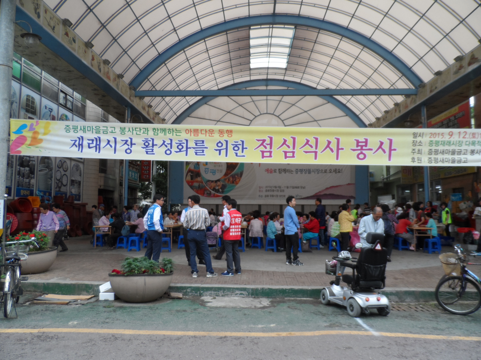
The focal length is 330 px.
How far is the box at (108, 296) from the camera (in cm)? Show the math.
Edge pixels: (99, 296), (116, 296)
Physical size ≈ 31.2 cm
Apparent size = 116 - 99 = 17 px
Depth = focal length * physical size / apparent size = 330 * 31.2 / 17 = 605.6 cm
